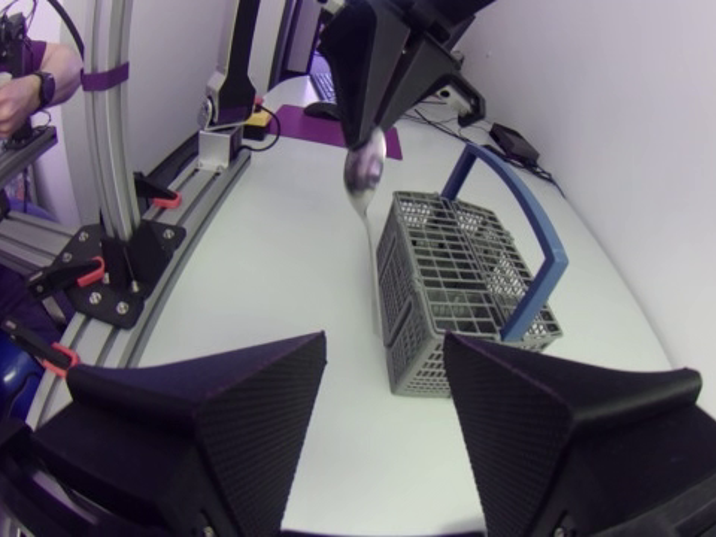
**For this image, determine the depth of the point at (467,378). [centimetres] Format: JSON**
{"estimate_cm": 9.6}

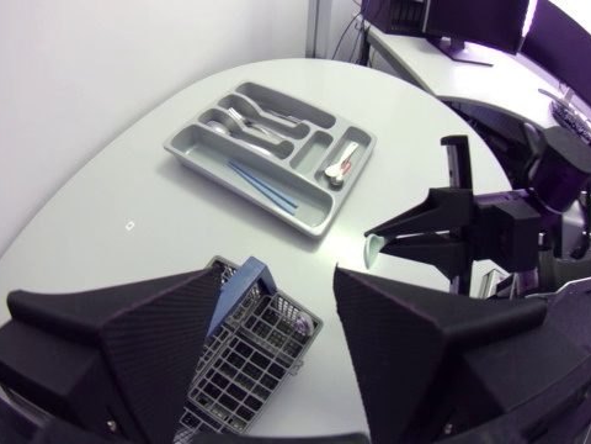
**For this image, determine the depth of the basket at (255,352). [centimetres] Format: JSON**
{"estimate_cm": 26.7}

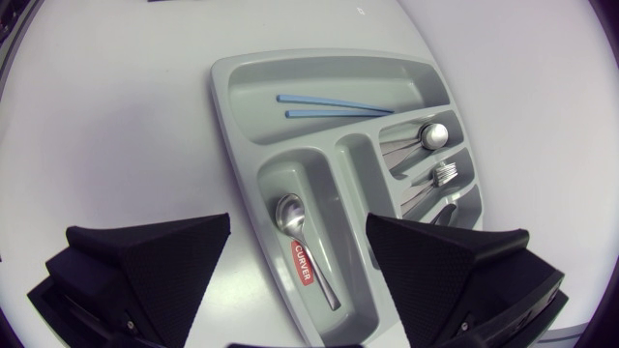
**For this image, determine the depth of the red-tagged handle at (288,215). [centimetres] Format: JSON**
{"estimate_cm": 17.4}

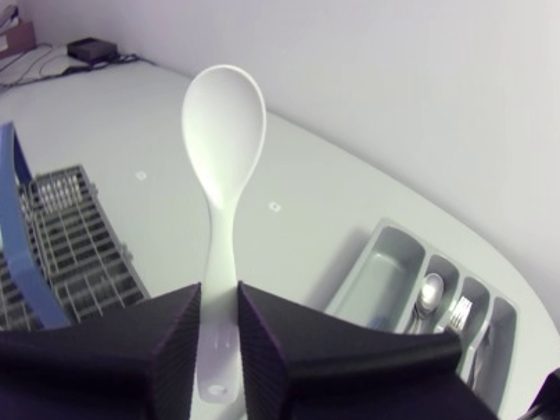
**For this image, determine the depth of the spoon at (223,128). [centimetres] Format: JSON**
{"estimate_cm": 10.0}

